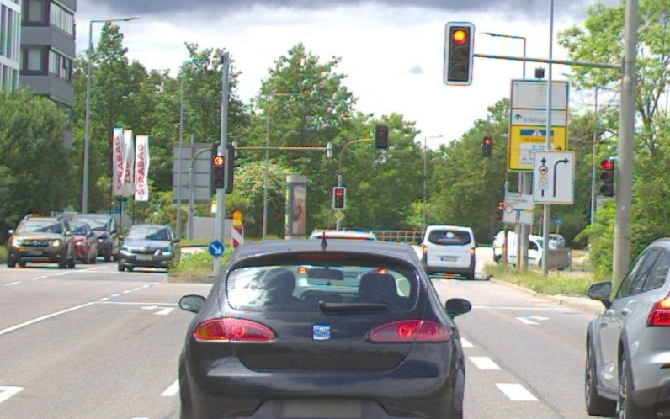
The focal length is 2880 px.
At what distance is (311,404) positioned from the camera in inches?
644

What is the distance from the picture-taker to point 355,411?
54.0 ft

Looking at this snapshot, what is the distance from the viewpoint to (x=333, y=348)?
16482 mm

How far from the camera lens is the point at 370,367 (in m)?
16.5
